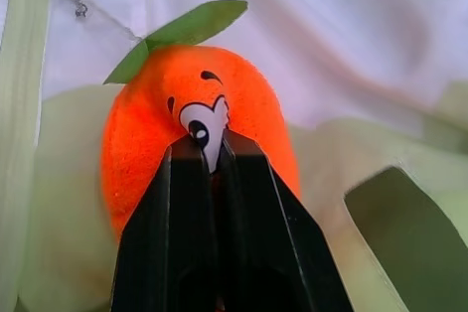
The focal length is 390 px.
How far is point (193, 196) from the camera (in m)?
0.068
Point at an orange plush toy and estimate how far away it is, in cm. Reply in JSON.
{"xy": [199, 91], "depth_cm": 9.3}
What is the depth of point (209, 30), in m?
0.112
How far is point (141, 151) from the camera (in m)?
0.097
